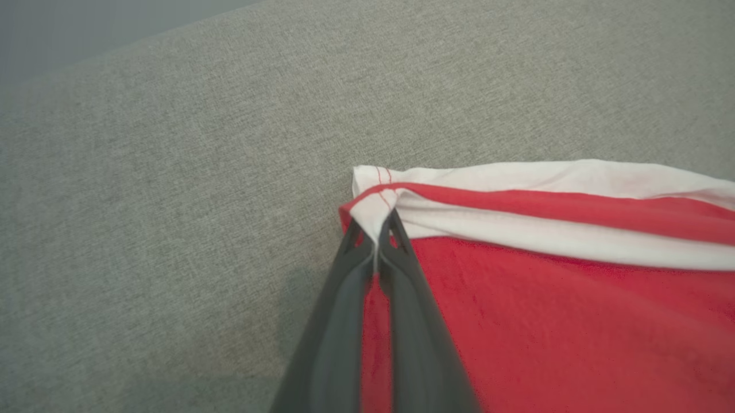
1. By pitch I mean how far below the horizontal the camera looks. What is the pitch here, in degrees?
73°
